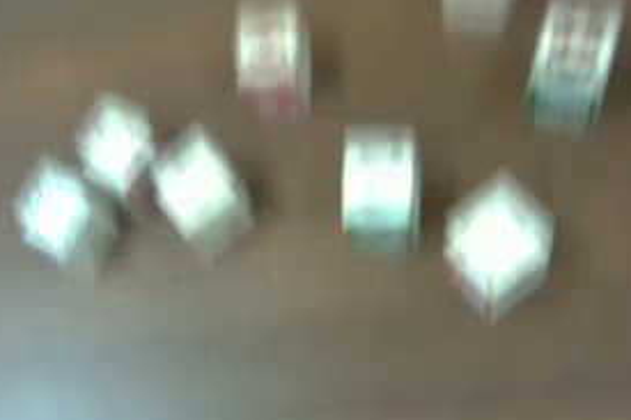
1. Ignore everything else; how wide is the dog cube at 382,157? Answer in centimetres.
3.2 cm wide.
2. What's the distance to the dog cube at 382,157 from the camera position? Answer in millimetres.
That's 316 mm.
